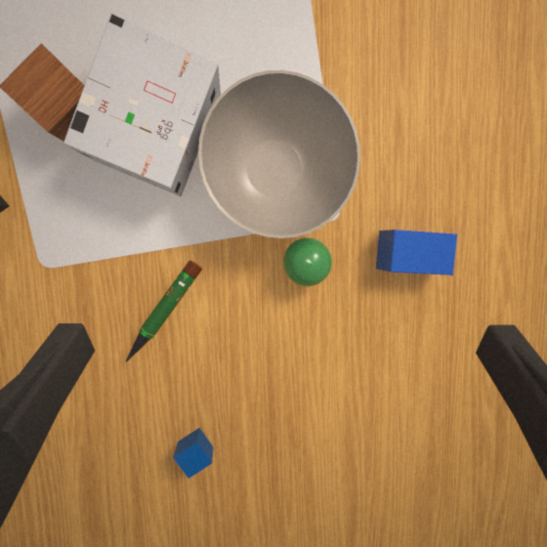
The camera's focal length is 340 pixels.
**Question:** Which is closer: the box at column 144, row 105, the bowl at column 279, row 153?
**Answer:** The box is closer.

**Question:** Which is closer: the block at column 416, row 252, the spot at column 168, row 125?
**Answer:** The spot at column 168, row 125 is closer.

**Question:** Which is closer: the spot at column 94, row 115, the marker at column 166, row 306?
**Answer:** The spot at column 94, row 115 is closer.

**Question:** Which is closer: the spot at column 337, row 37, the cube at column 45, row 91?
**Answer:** The cube at column 45, row 91 is closer.

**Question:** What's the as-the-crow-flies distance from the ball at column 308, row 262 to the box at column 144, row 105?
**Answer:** Close to 0.22 metres.

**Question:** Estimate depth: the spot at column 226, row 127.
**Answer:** The spot at column 226, row 127 sits about 0.37 metres away.

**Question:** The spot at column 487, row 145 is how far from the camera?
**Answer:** Estimated at 0.44 metres.

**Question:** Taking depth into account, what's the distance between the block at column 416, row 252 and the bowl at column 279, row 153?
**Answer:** Roughly 0.20 metres.

